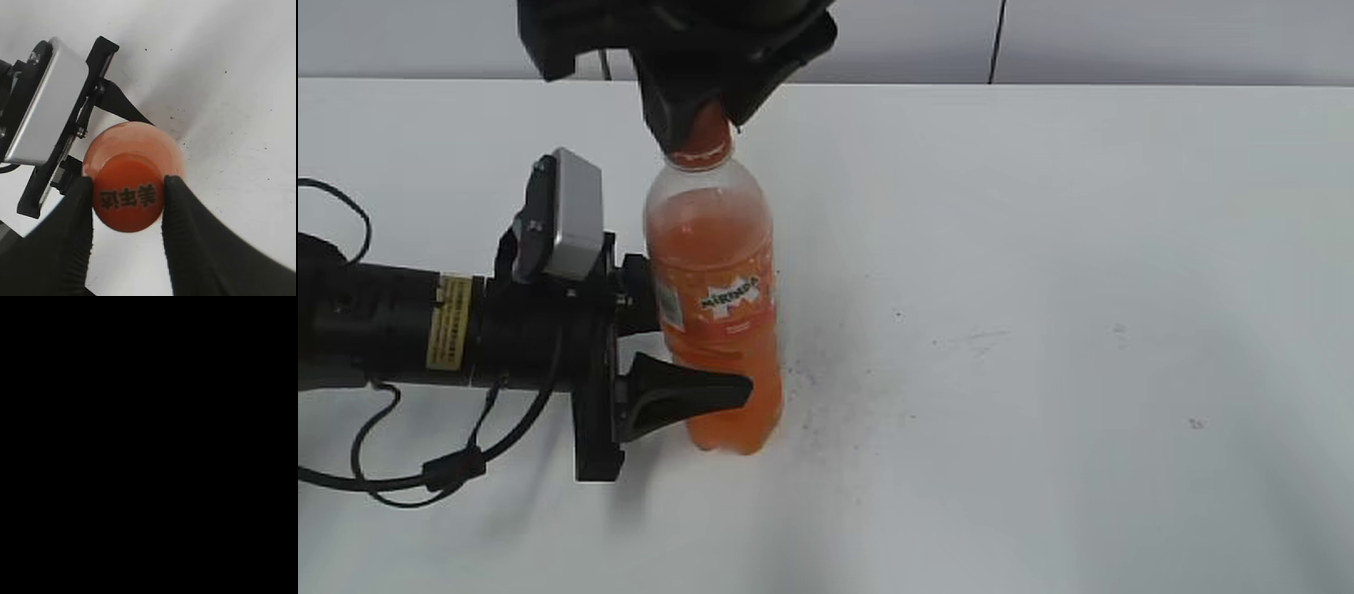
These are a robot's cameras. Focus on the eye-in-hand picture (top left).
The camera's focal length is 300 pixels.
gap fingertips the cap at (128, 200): 5 mm
